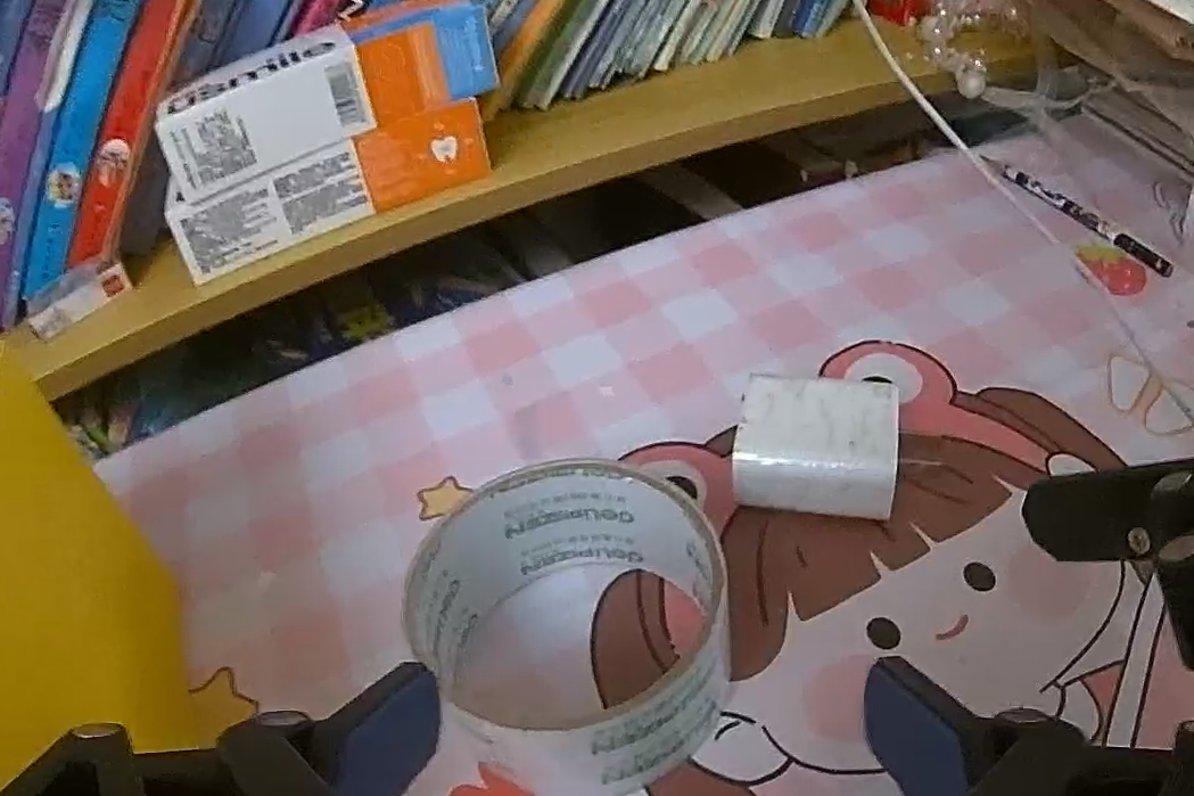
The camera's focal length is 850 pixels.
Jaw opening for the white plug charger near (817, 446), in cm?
5.0 centimetres

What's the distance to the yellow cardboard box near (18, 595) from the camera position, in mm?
162 millimetres

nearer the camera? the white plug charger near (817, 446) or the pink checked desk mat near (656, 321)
the white plug charger

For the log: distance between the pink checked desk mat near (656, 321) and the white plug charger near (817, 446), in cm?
11.4 centimetres

